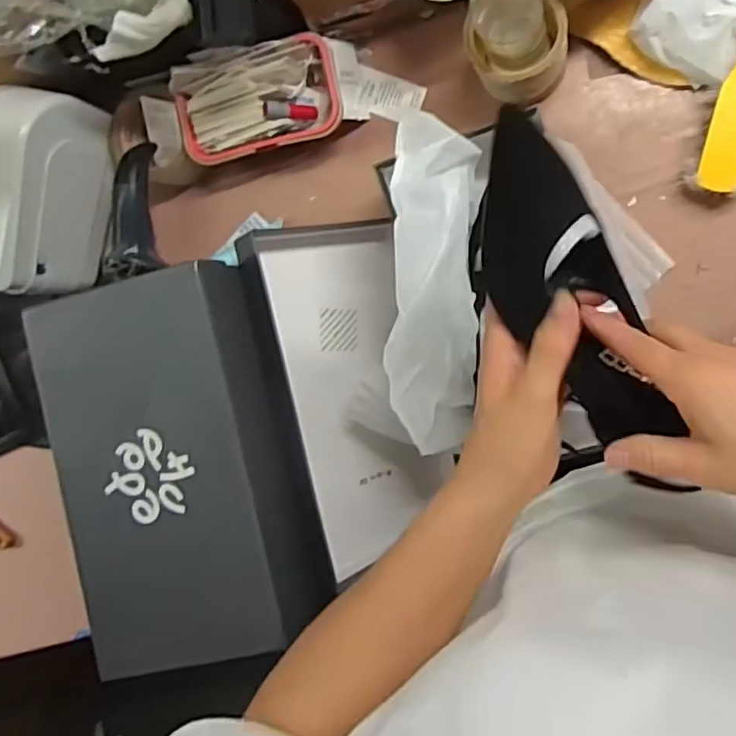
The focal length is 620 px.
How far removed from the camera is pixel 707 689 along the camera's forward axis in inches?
9.53

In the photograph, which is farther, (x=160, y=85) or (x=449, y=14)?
(x=160, y=85)

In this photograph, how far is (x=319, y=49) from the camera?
56.1cm

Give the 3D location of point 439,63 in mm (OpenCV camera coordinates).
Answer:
(72, -306, 581)

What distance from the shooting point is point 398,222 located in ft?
1.544

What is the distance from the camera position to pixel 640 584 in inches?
12.64

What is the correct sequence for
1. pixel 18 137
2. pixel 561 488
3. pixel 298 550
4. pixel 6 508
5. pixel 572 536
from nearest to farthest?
pixel 572 536 < pixel 561 488 < pixel 298 550 < pixel 18 137 < pixel 6 508

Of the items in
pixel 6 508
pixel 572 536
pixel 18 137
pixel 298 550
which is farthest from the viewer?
pixel 6 508

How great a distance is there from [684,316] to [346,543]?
0.369 m

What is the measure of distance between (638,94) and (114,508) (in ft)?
1.889

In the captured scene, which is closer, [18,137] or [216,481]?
[216,481]

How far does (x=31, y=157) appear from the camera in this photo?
1.970ft

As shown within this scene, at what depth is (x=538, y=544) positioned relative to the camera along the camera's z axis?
1.243 ft

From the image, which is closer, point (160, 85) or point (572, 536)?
point (572, 536)

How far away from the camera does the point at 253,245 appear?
516 millimetres

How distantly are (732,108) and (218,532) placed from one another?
54.8 centimetres

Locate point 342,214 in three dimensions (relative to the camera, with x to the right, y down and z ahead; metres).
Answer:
(-0.024, -0.167, 0.661)

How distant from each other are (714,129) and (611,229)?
125mm

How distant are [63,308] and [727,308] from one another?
1.859ft

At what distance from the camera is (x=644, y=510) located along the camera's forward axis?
41.4 centimetres

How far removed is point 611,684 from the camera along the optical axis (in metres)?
0.256

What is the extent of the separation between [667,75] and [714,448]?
390 mm

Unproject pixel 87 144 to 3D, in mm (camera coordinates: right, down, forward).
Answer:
(-275, -228, 649)
